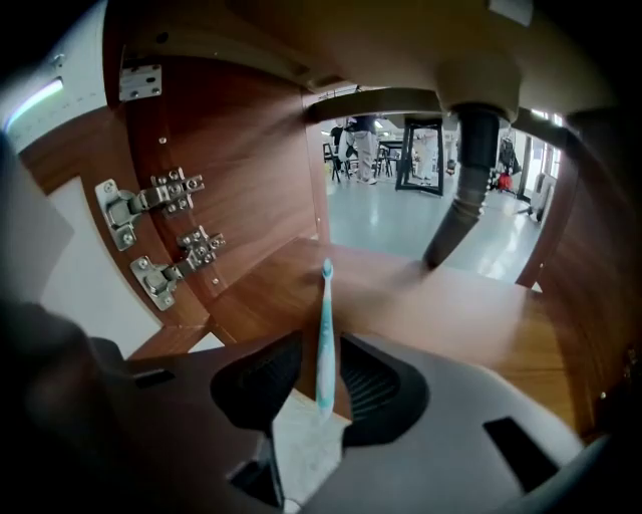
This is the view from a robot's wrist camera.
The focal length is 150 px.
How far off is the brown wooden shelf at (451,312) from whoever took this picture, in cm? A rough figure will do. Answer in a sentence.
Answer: Measured from the camera, the brown wooden shelf at (451,312) is 15 centimeters away.
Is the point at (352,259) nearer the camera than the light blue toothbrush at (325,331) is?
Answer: no
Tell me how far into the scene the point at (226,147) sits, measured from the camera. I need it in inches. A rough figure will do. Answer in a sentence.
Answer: The point at (226,147) lies at roughly 6 inches from the camera.
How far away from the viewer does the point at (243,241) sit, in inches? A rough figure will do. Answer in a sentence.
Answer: The point at (243,241) is at a depth of 8 inches.
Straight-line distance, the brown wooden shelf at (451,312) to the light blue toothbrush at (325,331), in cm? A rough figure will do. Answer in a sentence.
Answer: The distance separating the brown wooden shelf at (451,312) and the light blue toothbrush at (325,331) is roughly 15 centimeters.
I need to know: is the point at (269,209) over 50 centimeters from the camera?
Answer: no
